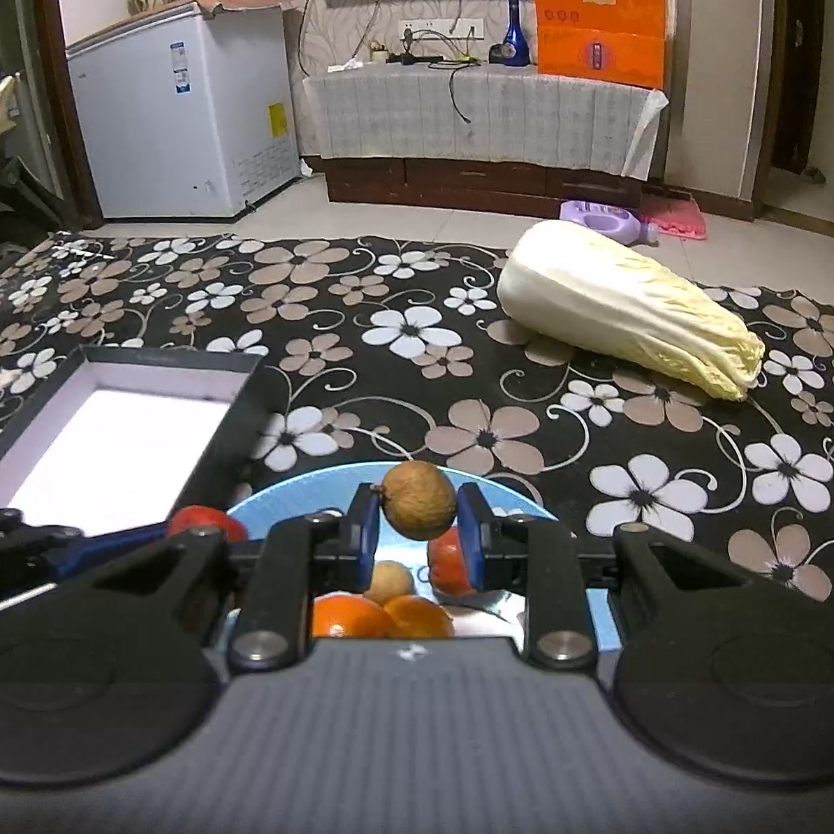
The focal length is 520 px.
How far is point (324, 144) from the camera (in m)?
1.78
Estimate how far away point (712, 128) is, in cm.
159.8
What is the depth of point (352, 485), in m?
0.26
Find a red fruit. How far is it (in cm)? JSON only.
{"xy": [448, 564], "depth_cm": 21.2}
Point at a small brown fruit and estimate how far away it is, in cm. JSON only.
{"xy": [419, 498], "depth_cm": 12.7}
